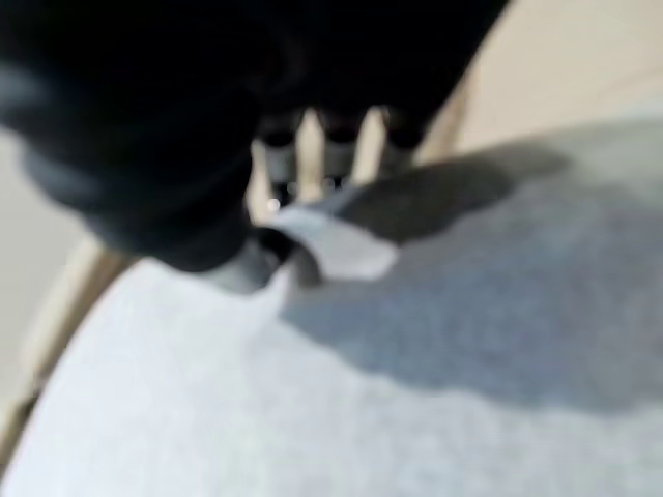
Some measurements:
please estimate depth for the point at (572, 222)
Measure in cm. 8 cm
For this image, determine the depth of the point at (202, 317). Measure in cm. 11 cm
depth of the point at (173, 289)
Measure in cm. 12 cm
Say the depth of the point at (204, 456). Measure in cm. 8 cm
What depth does the camera see the point at (442, 400) at (cm)? 7 cm
